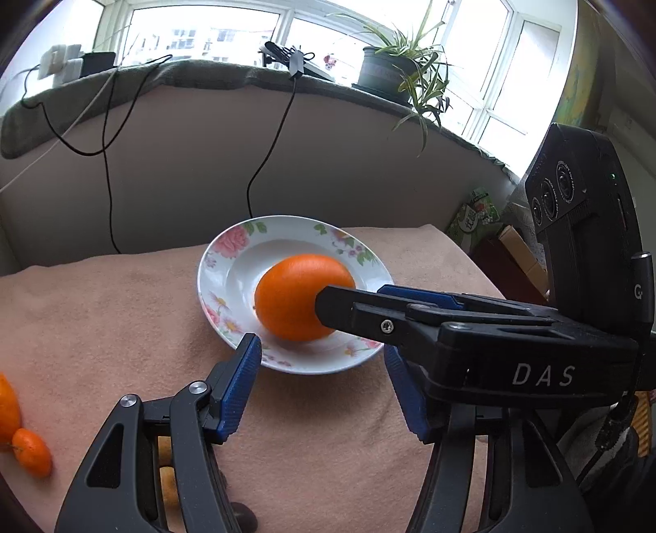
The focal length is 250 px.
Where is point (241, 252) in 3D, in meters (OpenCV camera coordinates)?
(-0.078, -0.019, 0.234)

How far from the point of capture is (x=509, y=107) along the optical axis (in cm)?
119.7

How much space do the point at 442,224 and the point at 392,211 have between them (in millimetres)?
286

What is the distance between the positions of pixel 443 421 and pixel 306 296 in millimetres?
105

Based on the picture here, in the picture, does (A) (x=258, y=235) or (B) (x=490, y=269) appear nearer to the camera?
(A) (x=258, y=235)

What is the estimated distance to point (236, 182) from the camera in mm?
358

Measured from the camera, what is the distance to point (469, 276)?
1.178 ft

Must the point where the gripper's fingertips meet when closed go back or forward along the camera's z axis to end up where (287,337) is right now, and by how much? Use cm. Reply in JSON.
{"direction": "forward", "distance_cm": 3.8}

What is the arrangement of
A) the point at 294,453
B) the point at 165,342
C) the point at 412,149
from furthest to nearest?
the point at 412,149 > the point at 165,342 > the point at 294,453

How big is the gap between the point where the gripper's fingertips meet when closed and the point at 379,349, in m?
0.07

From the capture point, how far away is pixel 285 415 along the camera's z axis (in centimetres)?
15.6

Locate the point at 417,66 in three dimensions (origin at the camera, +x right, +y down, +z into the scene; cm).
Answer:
(15.4, -33.5, 28.6)

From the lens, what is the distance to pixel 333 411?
16.7 centimetres

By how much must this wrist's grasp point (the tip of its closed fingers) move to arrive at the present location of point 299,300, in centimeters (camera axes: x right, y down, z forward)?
(-1.4, -1.8, 1.8)

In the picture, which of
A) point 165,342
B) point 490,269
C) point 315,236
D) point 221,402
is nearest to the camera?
point 221,402

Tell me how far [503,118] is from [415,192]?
5.432 feet

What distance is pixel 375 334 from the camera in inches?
3.41

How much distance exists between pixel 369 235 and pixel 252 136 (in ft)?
0.74

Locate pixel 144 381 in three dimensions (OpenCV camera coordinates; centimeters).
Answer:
(-12.8, 7.8, 13.6)

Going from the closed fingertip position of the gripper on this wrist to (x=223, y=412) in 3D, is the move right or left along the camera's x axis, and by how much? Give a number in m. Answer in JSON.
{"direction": "left", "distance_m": 0.032}

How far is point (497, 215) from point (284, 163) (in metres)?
0.70

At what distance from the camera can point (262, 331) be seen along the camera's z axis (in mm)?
186

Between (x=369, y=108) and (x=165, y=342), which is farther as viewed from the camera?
(x=369, y=108)

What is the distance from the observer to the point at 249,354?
3.94 inches

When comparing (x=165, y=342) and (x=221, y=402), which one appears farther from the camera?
(x=165, y=342)

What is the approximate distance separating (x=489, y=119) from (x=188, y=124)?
2133 mm

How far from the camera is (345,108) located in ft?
1.16
